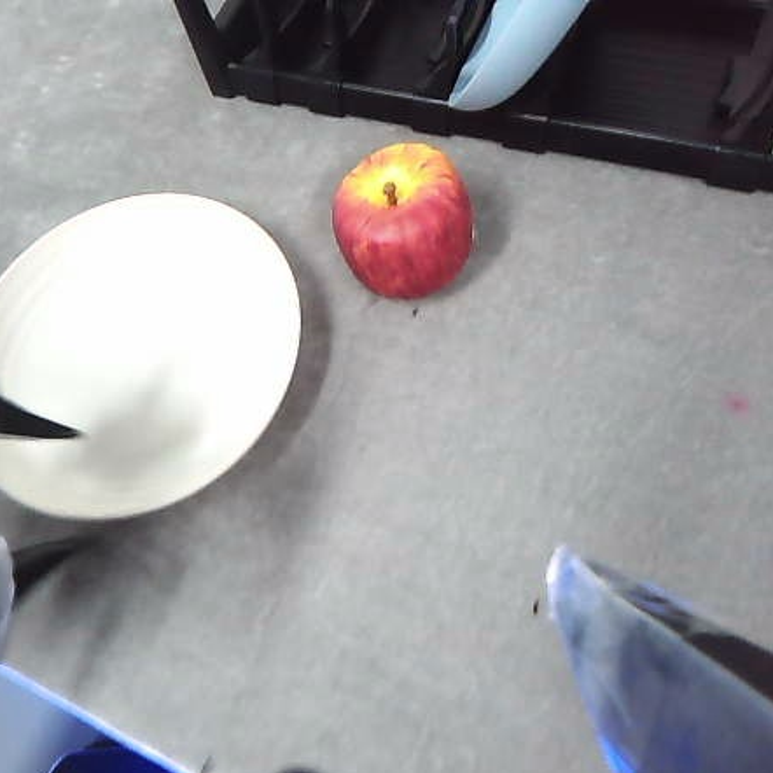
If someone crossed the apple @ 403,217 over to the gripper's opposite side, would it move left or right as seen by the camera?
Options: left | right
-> left
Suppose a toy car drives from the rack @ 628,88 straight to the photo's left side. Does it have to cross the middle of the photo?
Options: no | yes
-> yes
